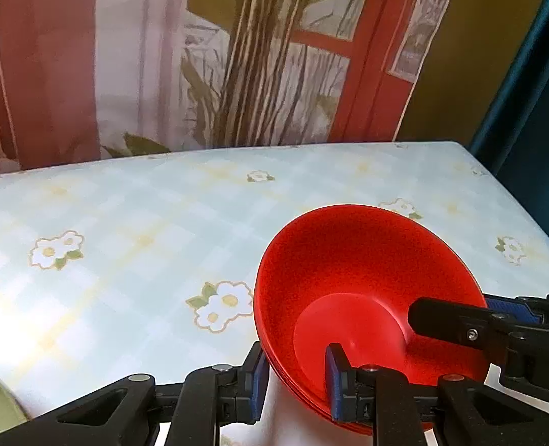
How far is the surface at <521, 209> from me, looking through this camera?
The estimated depth of the surface at <521, 209> from the camera is 0.389 meters.
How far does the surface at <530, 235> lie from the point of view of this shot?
From the viewpoint of this photo, the surface at <530, 235> is 0.350 meters away.
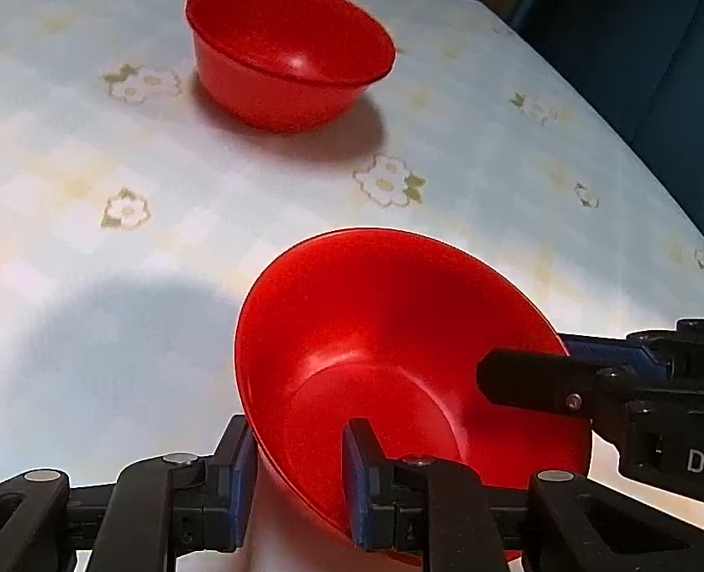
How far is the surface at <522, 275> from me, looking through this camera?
The estimated depth of the surface at <522, 275> from the camera is 0.302 meters.
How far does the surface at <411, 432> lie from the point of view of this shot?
From the viewpoint of this photo, the surface at <411, 432> is 0.195 meters away.
